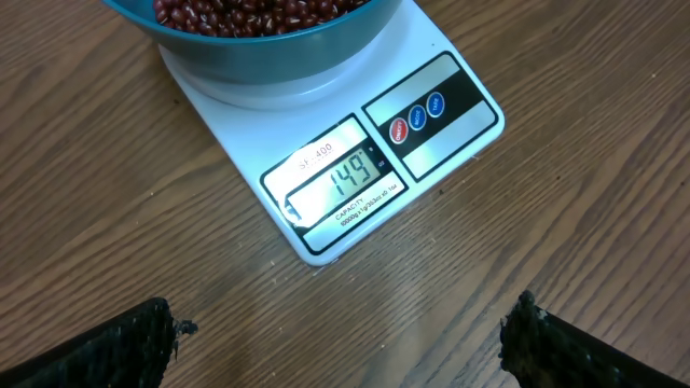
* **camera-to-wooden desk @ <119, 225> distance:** 21cm
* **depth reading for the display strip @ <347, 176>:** 20cm
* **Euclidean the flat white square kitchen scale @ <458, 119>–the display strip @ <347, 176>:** 8cm
